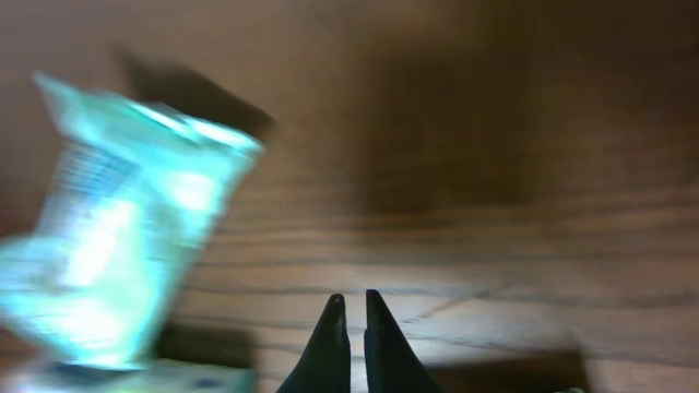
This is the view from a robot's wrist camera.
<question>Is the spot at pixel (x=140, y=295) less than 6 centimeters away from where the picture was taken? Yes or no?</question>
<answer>no</answer>
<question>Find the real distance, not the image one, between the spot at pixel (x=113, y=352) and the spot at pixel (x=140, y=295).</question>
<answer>Roughly 3.0 centimeters in a straight line.</answer>
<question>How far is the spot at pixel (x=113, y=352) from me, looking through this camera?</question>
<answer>Around 14.3 centimeters.</answer>
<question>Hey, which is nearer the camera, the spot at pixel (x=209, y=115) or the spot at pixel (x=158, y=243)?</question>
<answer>The spot at pixel (x=158, y=243) is closer to the camera.</answer>
